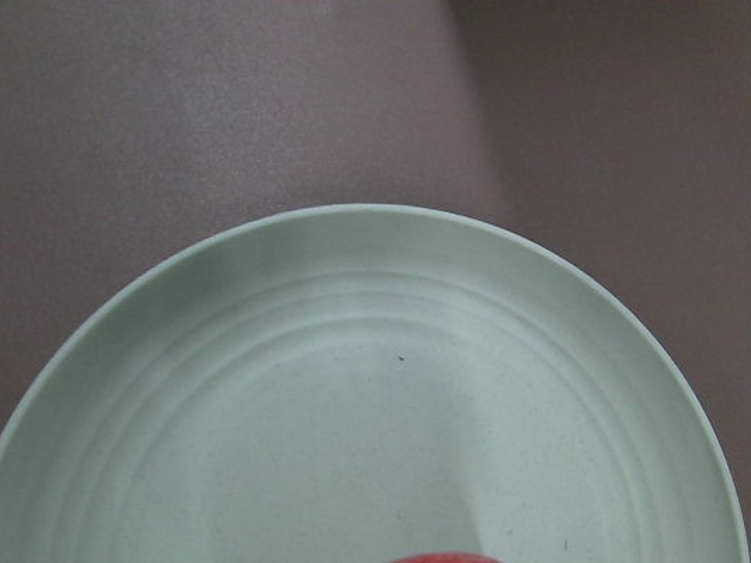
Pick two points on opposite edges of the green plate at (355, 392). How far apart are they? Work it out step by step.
Real size ~ 21.3 cm
Edges: (0, 440), (716, 440)
Size in the image = 716 - 0 = 716 px
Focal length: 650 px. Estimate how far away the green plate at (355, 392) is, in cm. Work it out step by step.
Distance = focal length * real size / size in the image = 650 * 21.3 / 716 = 19.3 cm
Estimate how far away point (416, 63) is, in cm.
24.8
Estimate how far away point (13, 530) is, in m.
0.173
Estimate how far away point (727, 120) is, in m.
0.271
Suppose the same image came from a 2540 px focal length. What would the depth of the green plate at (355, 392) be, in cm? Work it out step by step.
Distance = focal length * real size / size in the image = 2540 * 21.3 / 716 = 75.6 cm
